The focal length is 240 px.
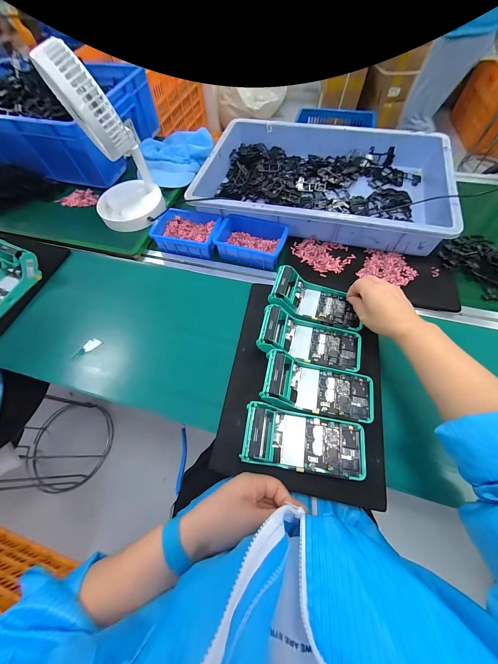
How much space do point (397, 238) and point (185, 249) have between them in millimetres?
448

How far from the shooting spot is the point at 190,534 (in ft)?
0.830

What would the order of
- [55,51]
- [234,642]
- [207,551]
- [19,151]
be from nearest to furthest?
[234,642], [207,551], [55,51], [19,151]

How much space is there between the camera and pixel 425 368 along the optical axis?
0.318 m

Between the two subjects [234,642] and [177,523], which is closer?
[234,642]

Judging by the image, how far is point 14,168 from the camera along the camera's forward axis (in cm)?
61.8

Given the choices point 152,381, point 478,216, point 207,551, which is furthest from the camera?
point 152,381

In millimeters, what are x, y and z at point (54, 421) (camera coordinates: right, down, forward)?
(-899, 417, 1108)

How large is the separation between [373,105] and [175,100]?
1.369 m

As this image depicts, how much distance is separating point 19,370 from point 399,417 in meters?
0.866

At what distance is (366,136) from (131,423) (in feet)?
4.430

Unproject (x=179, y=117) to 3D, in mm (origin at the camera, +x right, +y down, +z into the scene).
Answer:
(-312, -956, 1066)

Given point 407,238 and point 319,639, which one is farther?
point 407,238

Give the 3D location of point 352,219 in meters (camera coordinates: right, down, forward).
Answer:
(0.201, -0.218, 0.463)

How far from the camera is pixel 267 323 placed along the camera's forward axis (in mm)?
383

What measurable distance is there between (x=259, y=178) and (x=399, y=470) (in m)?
0.698

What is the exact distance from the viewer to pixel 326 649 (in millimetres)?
150

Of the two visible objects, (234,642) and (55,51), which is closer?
(234,642)

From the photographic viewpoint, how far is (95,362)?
0.897m

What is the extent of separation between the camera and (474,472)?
0.818 ft

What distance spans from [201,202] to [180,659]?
607 millimetres

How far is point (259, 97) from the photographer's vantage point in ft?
3.672

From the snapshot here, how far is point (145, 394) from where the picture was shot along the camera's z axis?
1.132m
